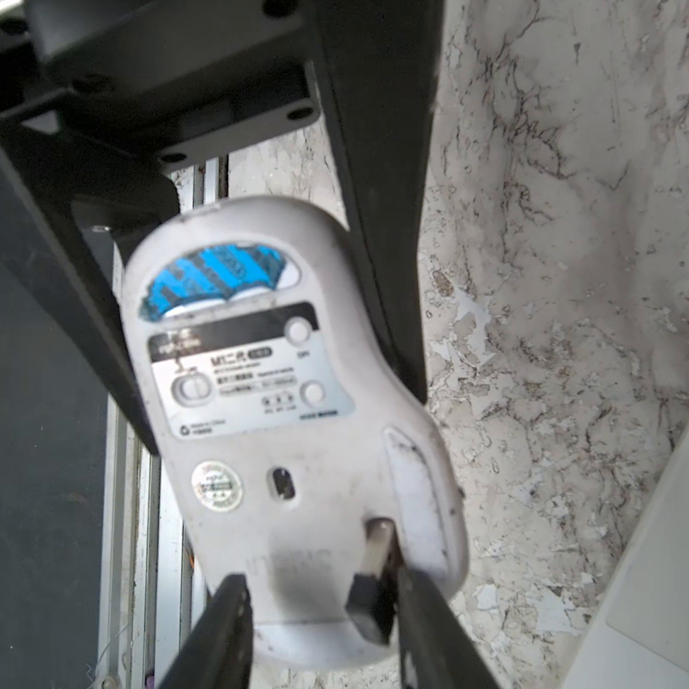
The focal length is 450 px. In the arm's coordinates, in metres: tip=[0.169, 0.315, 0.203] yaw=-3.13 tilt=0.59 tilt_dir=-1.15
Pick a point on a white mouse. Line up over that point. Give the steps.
White mouse: pixel (266, 394)
Where the gripper would land: (318, 601)
Gap right in the image ≈ -0.009 m
Gap up in the image ≈ 0.041 m
Image right, in the arm's axes = (cos(yaw), sin(yaw)) = (cos(-3.13), sin(-3.13)) = (-1.000, -0.012)
Image up, in the arm's axes = (-sin(yaw), cos(yaw)) = (0.012, -1.000)
Move = gap right × image right + gap up × image up = -0.009 × (-1.000, -0.012) + 0.041 × (0.012, -1.000) = (0.009, -0.041) m
Goal = tip + move = (0.169, 0.315) + (0.009, -0.041) = (0.178, 0.274) m
Length of the move = √(0.009² + (-0.041)²) = 0.042 m
Already lined up (within 0.02 m)? 0.042 ≥ 0.02, so no
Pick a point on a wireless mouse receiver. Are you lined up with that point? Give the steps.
Wireless mouse receiver: pixel (375, 575)
Where the gripper would land: (318, 601)
Gap right in the image ≈ 0.013 m
Gap up in the image ≈ 0.010 m
Image right, in the arm's axes = (cos(yaw), sin(yaw)) = (cos(-3.13), sin(-3.13)) = (-1.000, -0.012)
Image up, in the arm's axes = (-sin(yaw), cos(yaw)) = (0.012, -1.000)
Move = gap right × image right + gap up × image up = 0.013 × (-1.000, -0.012) + 0.010 × (0.012, -1.000) = (-0.013, -0.010) m
Goal = tip + move = (0.169, 0.315) + (-0.013, -0.010) = (0.156, 0.305) m
Length of the move = √((-0.013)² + (-0.010)²) = 0.016 m
Lined up (within 0.02 m)? 0.016 < 0.02, so yes
